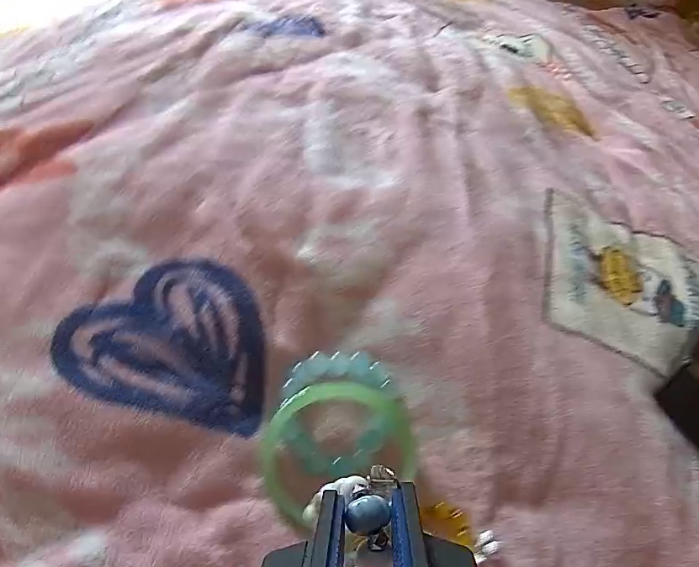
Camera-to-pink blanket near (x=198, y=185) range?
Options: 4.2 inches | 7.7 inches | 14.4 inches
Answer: 14.4 inches
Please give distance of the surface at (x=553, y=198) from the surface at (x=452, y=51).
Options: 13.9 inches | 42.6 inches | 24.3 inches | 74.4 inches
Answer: 13.9 inches
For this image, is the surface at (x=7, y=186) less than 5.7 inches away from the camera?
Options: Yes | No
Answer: No
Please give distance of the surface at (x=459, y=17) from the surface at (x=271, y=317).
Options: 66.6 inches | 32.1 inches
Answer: 32.1 inches
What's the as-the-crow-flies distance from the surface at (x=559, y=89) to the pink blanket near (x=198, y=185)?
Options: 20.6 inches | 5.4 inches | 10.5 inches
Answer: 20.6 inches
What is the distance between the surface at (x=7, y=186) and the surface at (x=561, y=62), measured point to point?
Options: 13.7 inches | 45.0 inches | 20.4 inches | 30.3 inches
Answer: 30.3 inches
